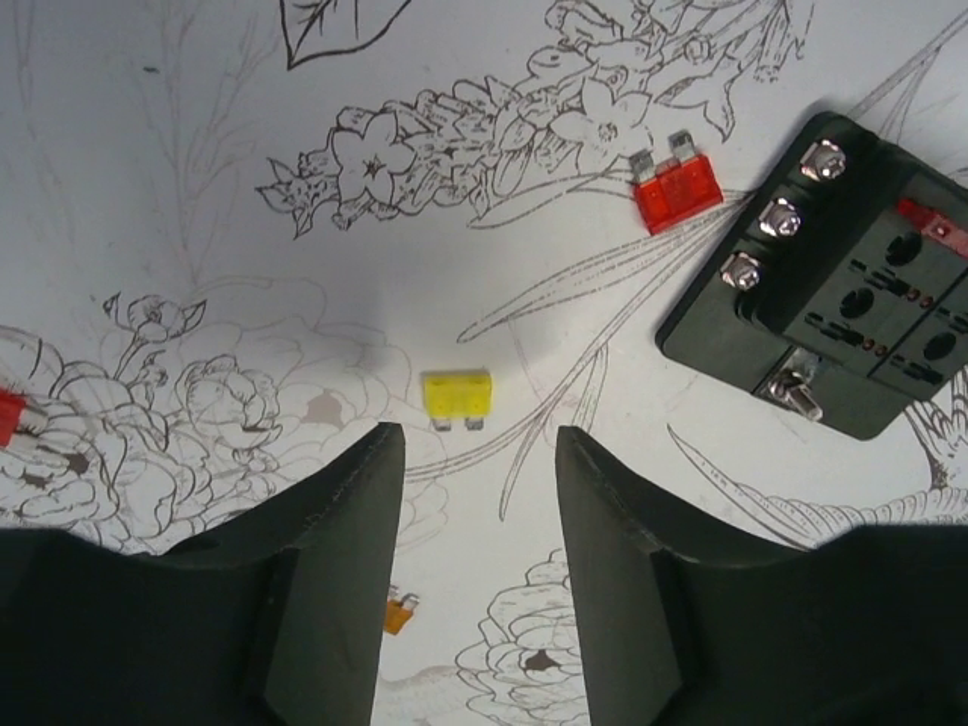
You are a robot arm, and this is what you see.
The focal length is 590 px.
* **left/right shift for the red fuse seen at <676, 189>:** 0.052 m to the right
* **left/right shift for the small yellow fuse seen at <459, 394>:** 0.001 m to the left
* **end effector advance needed to reach the red fuse seen at <676, 189>:** 0.040 m
* **forward gap from the gripper tips along the approach axis to the small yellow fuse seen at <459, 394>:** 0.020 m
